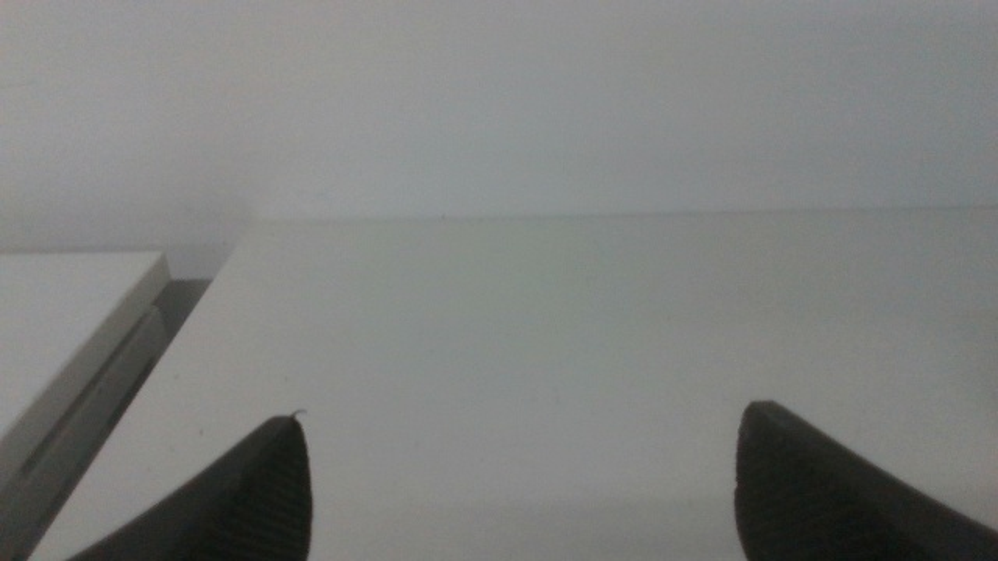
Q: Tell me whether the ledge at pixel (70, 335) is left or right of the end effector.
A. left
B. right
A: A. left
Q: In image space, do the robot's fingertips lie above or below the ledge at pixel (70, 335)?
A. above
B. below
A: B. below
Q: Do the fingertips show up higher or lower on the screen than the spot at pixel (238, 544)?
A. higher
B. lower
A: A. higher
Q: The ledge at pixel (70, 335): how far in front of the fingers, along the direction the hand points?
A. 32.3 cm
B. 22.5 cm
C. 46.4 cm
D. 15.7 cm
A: A. 32.3 cm
